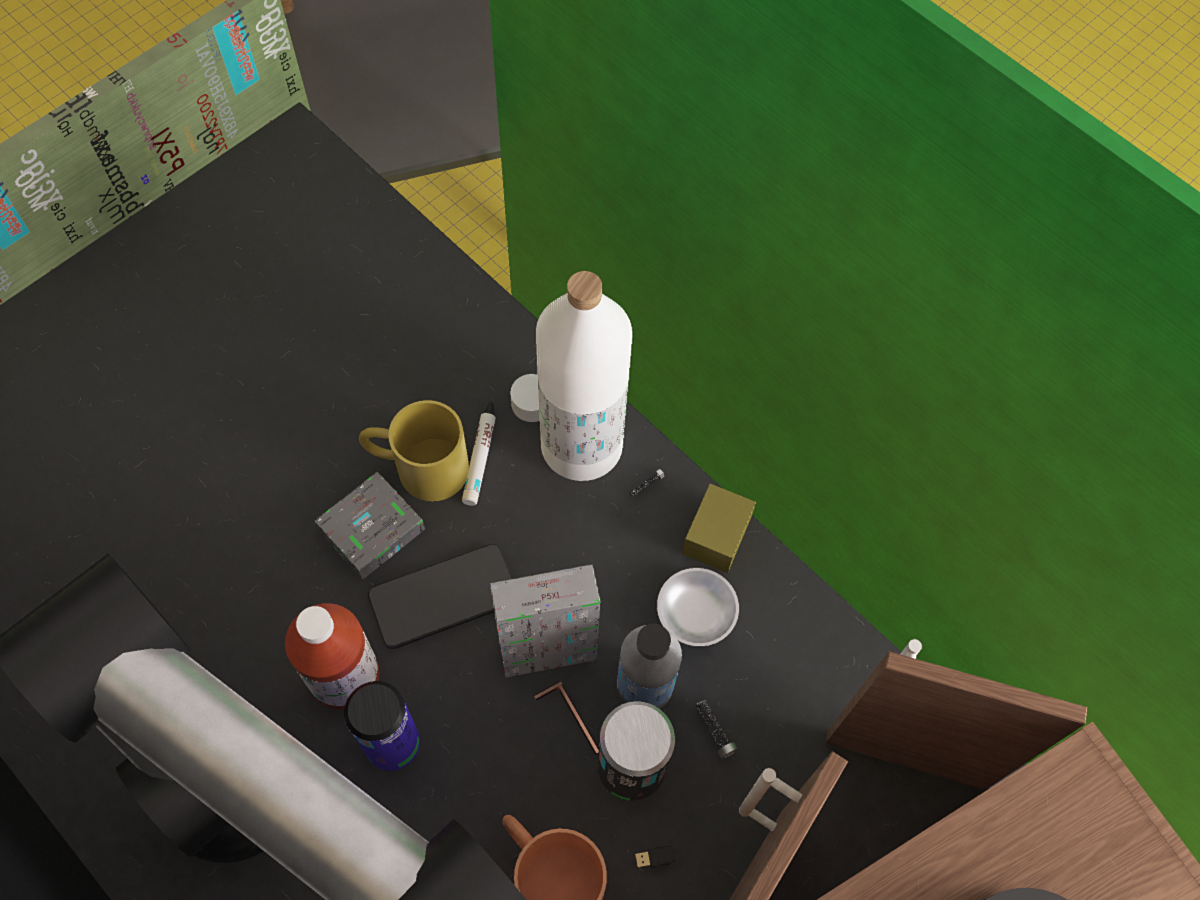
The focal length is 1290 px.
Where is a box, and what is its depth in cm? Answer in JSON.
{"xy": [369, 525], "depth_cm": 130.9}
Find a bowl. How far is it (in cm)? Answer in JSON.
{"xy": [698, 606], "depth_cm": 130.4}
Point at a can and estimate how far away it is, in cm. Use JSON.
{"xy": [635, 750], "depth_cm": 112.2}
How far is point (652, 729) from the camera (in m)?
1.130
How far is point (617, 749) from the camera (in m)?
1.122
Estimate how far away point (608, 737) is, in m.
1.126
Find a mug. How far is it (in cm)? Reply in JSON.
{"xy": [424, 444], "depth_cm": 137.6}
